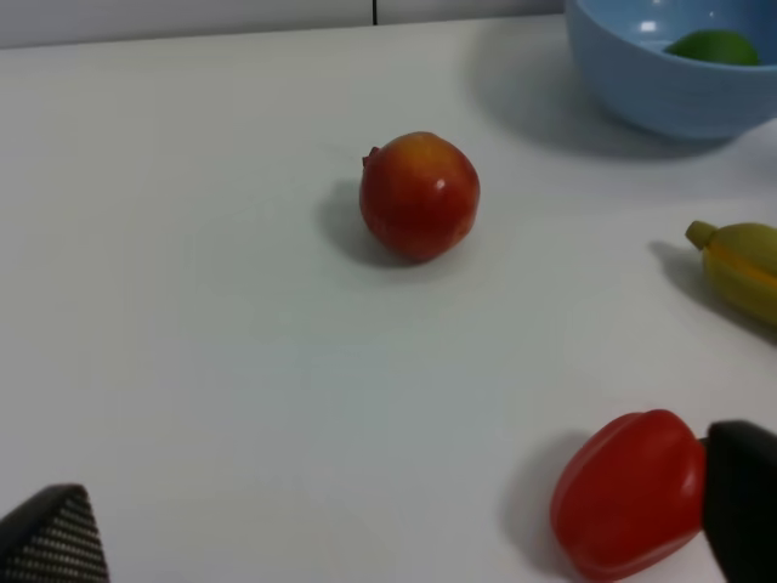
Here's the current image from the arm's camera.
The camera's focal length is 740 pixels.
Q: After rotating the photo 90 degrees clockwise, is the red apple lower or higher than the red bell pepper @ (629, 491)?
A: higher
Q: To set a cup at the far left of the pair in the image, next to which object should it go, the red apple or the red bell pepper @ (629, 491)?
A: the red apple
